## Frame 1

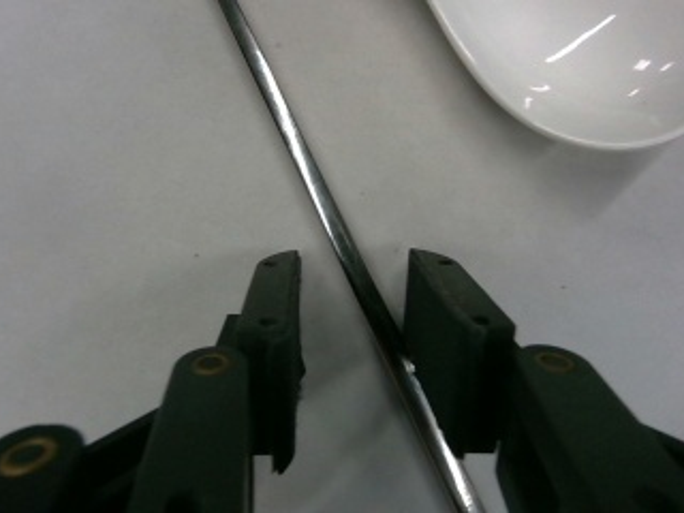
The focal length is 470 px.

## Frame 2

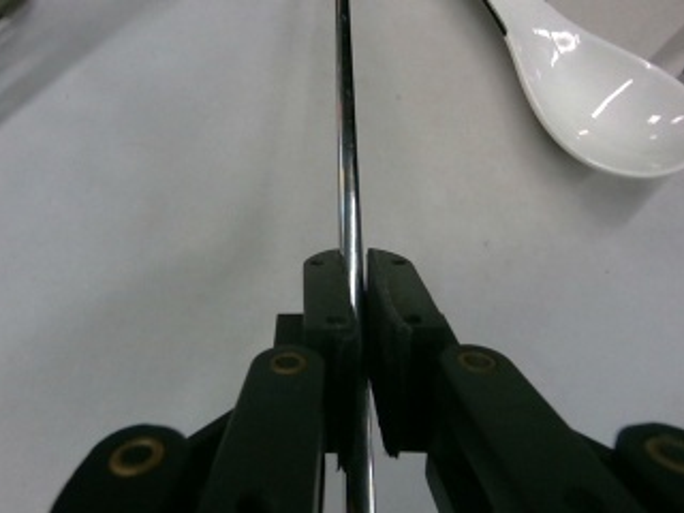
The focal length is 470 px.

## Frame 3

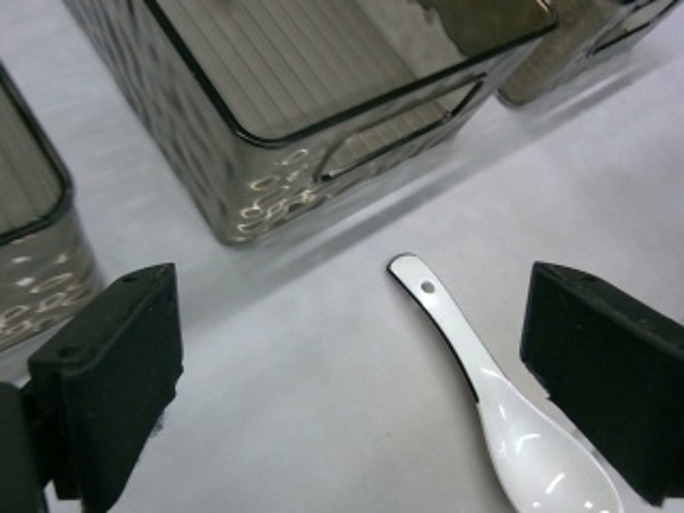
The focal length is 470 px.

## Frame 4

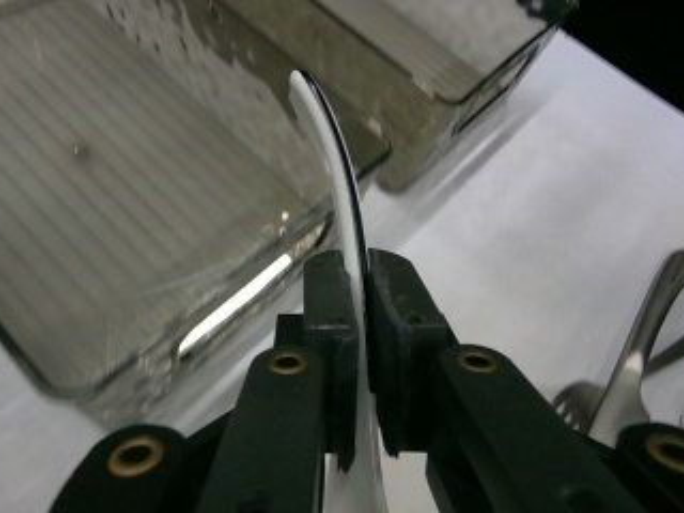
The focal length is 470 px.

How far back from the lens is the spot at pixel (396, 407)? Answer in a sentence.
Its depth is about 77 mm.

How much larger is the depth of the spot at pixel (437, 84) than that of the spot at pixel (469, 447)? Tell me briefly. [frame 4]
by 281 mm

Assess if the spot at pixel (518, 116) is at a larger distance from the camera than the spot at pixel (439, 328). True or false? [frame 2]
true

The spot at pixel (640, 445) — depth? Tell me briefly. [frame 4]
Around 58 mm.

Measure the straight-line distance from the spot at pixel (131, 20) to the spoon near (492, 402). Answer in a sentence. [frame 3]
It's about 205 mm.

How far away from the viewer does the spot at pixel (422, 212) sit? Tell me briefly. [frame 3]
Roughly 233 mm.

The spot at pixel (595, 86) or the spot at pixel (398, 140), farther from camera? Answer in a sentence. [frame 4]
The more distant is the spot at pixel (595, 86).

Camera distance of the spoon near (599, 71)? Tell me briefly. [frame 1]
117 mm from the camera.

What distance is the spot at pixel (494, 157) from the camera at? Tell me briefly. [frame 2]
About 160 mm from the camera.

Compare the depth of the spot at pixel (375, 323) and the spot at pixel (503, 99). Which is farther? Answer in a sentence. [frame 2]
The spot at pixel (503, 99) lies farther out.

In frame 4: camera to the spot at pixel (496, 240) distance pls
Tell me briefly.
286 mm or so.

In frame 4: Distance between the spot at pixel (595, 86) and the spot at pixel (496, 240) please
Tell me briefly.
About 199 mm.

